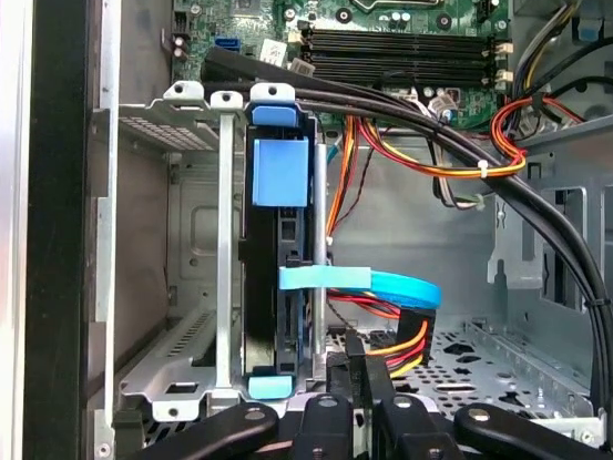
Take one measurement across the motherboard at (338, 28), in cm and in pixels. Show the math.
True size ≈ 24.3 cm
Opposite edges: (173, 28), (508, 28)
Size in the image = 508 - 173 = 335 px
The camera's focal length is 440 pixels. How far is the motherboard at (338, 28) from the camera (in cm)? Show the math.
Distance = focal length · true size / size in the image = 440 · 24.3 / 335 = 31.9 cm
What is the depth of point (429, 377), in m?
0.238
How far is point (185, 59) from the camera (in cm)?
30.5
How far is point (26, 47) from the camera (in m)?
0.314
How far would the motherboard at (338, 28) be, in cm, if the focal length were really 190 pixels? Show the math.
Distance = focal length · true size / size in the image = 190 · 24.3 / 335 = 13.8 cm
